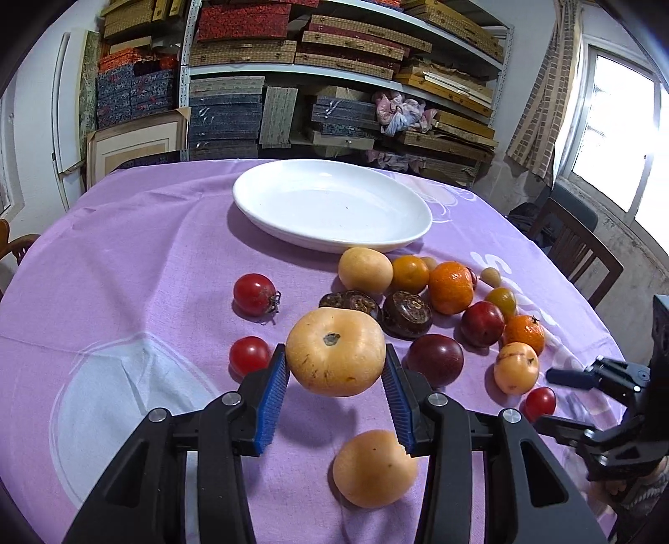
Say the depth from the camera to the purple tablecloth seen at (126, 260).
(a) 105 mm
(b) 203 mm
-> b
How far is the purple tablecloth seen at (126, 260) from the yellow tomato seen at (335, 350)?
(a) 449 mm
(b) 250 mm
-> b
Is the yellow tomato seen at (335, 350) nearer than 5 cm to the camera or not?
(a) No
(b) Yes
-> a
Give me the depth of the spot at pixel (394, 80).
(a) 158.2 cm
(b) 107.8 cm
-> b
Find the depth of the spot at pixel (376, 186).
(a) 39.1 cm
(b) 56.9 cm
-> a
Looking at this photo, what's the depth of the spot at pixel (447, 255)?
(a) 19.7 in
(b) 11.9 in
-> b
